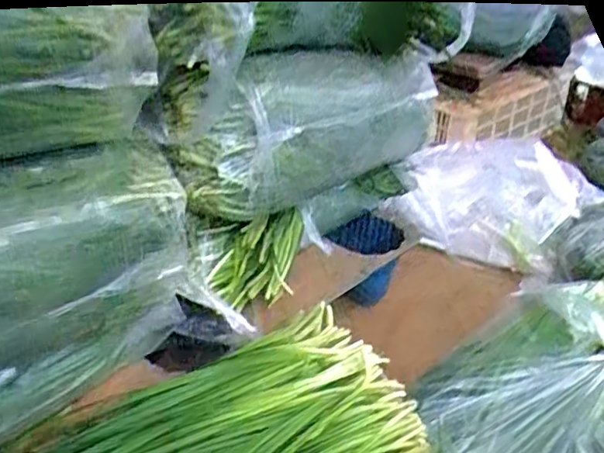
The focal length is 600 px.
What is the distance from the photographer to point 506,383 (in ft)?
2.66

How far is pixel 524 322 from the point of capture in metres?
0.88

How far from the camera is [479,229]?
124.7 cm

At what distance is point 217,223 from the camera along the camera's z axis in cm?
86.0

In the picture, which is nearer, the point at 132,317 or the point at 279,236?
the point at 132,317

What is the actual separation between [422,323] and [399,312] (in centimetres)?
4.7

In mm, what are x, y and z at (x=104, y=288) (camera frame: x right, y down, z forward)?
(-210, 66, 642)

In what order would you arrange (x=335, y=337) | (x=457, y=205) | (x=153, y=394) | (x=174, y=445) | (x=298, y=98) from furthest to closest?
(x=457, y=205) > (x=298, y=98) > (x=335, y=337) > (x=153, y=394) > (x=174, y=445)

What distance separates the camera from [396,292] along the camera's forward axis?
116.5cm

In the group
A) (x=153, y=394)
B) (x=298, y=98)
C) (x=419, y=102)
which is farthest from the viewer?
(x=419, y=102)

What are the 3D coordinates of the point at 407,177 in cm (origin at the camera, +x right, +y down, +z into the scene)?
(20.2, -9.4, 115.3)

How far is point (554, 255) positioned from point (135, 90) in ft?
2.95

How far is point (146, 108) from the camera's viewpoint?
71.4 centimetres

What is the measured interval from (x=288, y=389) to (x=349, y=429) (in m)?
0.09

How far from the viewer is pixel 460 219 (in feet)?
4.14

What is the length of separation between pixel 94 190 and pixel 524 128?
1.35 m

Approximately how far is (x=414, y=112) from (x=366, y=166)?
12.8cm

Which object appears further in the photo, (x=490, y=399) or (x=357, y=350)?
(x=490, y=399)

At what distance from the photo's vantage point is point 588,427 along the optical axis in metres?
0.78

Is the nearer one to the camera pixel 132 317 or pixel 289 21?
pixel 132 317

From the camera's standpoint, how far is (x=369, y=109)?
96.9cm

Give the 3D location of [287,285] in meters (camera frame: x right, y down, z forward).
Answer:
(-0.022, 0.089, 0.918)

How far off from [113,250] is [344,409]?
297 millimetres
